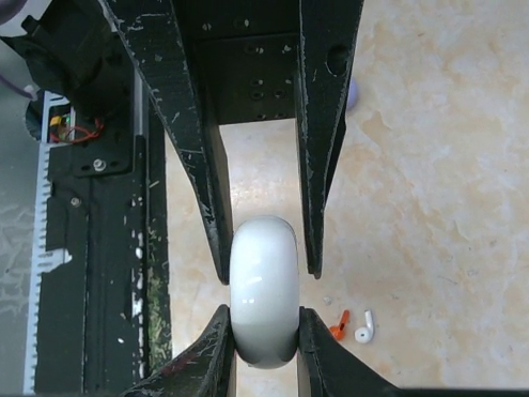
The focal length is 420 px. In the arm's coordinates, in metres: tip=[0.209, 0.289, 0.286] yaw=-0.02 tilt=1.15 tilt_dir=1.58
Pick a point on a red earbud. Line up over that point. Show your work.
Red earbud: pixel (339, 324)
Going straight down, the gripper lands at: (274, 315)
Error right in the picture ≈ 0.039 m
Error up in the picture ≈ 0.028 m (as if seen from straight overhead; perspective puts the point's pixel below the landing spot)
Picture right, in the arm's axes = (cos(yaw), sin(yaw)) = (cos(-0.02), sin(-0.02)) = (1.000, -0.020)
Picture up, in the arm's axes = (-sin(yaw), cos(yaw)) = (0.020, 1.000)
Move = error right × picture right + error up × picture up = 0.039 × (1.000, -0.020) + 0.028 × (0.020, 1.000) = (0.040, 0.027) m
Goal = tip + move = (0.209, 0.289) + (0.040, 0.027) = (0.249, 0.316) m
Length of the move = √(0.040² + 0.027²) = 0.048 m
Lined up already (within 0.02 m)? 0.048 ≥ 0.02, so no
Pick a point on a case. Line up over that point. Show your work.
Case: pixel (265, 290)
Going straight down, the gripper lands at: (274, 315)
Error right in the picture ≈ 0.000 m
Error up in the picture ≈ 0.003 m
Picture right, in the arm's axes = (cos(yaw), sin(yaw)) = (cos(-0.02), sin(-0.02)) = (1.000, -0.020)
Picture up, in the arm's axes = (-sin(yaw), cos(yaw)) = (0.020, 1.000)
Move = error right × picture right + error up × picture up = 0.000 × (1.000, -0.020) + 0.003 × (0.020, 1.000) = (0.000, 0.003) m
Goal = tip + move = (0.209, 0.289) + (0.000, 0.003) = (0.209, 0.292) m
Length of the move = √(0.000² + 0.003²) = 0.003 m
Lined up already (within 0.02 m)? 0.003 < 0.02, so yes
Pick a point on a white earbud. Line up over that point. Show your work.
White earbud: pixel (366, 331)
Going straight down, the gripper lands at: (274, 315)
Error right in the picture ≈ 0.065 m
Error up in the picture ≈ 0.021 m (as if seen from straight overhead; perspective puts the point's pixel below the landing spot)
Picture right, in the arm's axes = (cos(yaw), sin(yaw)) = (cos(-0.02), sin(-0.02)) = (1.000, -0.020)
Picture up, in the arm's axes = (-sin(yaw), cos(yaw)) = (0.020, 1.000)
Move = error right × picture right + error up × picture up = 0.065 × (1.000, -0.020) + 0.021 × (0.020, 1.000) = (0.065, 0.020) m
Goal = tip + move = (0.209, 0.289) + (0.065, 0.020) = (0.274, 0.309) m
Length of the move = √(0.065² + 0.020²) = 0.068 m
Lined up already (within 0.02 m)? 0.068 ≥ 0.02, so no
